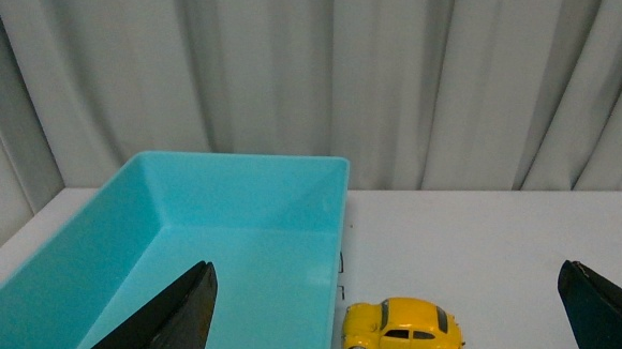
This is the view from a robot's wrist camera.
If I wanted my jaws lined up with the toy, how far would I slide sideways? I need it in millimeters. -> 43 mm to the right
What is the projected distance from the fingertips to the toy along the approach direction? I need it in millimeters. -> around 169 mm
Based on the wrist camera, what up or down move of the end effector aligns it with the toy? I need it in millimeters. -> 223 mm down
